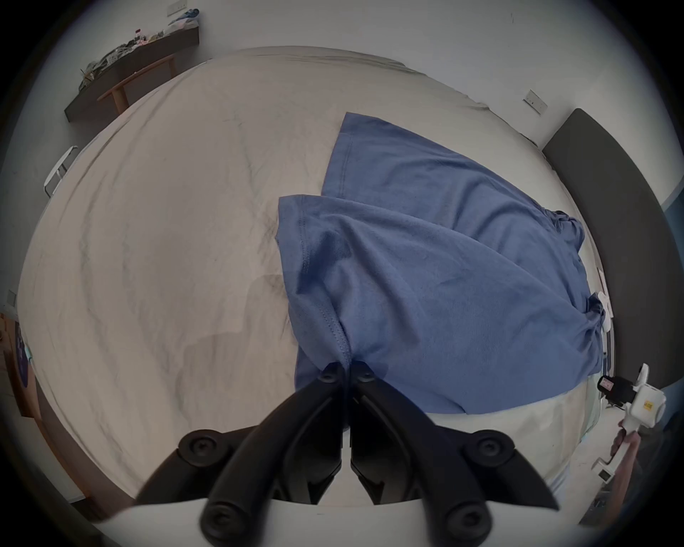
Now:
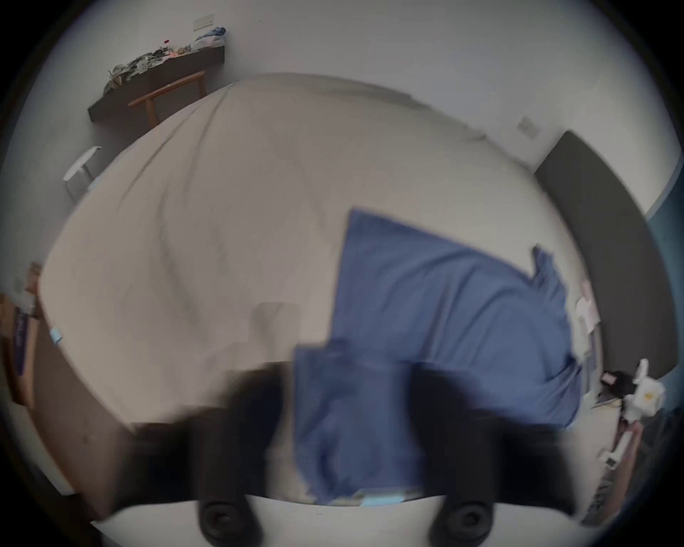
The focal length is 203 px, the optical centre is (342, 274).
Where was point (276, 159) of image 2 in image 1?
[246, 109]
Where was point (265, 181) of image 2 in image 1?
[228, 132]
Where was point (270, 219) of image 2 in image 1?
[224, 171]
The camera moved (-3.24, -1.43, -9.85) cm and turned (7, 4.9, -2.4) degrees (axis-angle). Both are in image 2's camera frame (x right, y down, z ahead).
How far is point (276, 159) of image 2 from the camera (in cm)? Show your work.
Match in image 1: (246, 109)
Lens distortion: too large to triangulate
Depth by eye ≈ 34.8 cm
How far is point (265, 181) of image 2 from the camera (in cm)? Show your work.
Match in image 1: (228, 132)
Lens distortion: too large to triangulate
Depth by eye ≈ 31.0 cm
